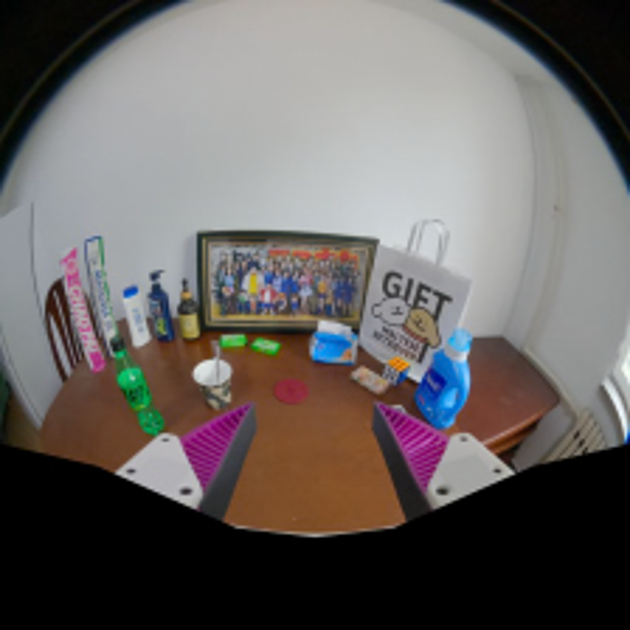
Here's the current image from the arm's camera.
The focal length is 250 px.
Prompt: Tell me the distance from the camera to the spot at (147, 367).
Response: around 614 millimeters

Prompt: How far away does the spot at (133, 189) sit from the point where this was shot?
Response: around 631 millimeters

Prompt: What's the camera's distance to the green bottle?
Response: around 380 millimeters

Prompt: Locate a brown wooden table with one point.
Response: (316, 451)

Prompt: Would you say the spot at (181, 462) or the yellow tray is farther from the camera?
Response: not visible

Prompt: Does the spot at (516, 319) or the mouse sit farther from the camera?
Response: no mouse in this image

